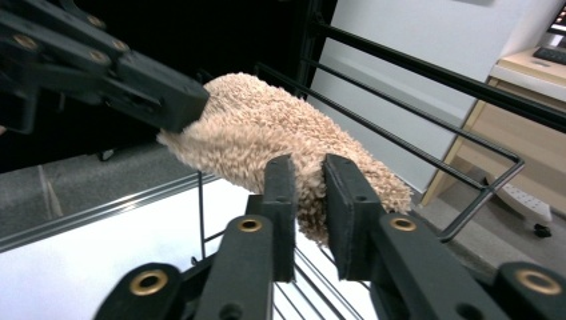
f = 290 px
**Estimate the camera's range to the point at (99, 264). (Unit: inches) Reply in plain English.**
Along the camera's viewing axis, the point at (99, 264) is 14.0 in out.

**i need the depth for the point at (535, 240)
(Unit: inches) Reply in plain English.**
The z-distance from the camera to the point at (535, 240) is 53.8 in.

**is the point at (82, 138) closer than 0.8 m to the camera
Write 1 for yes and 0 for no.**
0

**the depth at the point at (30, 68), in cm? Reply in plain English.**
In this image, the depth of the point at (30, 68) is roughly 10.2 cm.

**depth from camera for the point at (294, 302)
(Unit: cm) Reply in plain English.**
Seen from the camera, the point at (294, 302) lies at a depth of 35.2 cm.

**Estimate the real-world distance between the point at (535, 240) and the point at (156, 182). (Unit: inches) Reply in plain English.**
The distance separating the point at (535, 240) and the point at (156, 182) is roughly 72.2 in.

